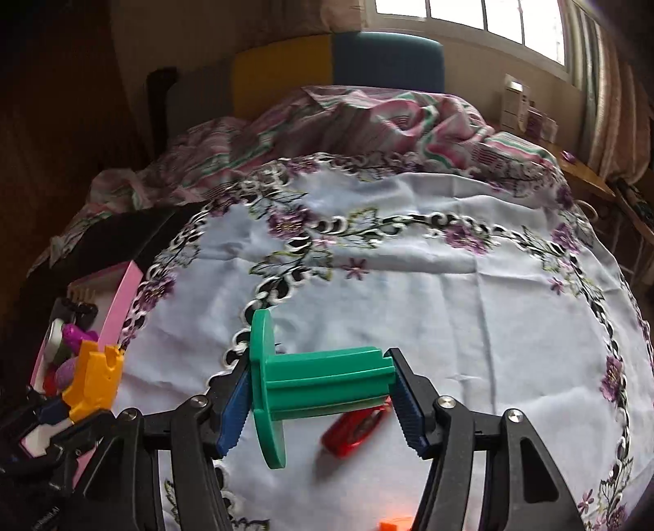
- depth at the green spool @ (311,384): 3.6 inches
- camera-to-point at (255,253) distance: 11.4 inches
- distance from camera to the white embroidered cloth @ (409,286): 9.5 inches
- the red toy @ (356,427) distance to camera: 5.6 inches
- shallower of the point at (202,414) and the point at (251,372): the point at (202,414)
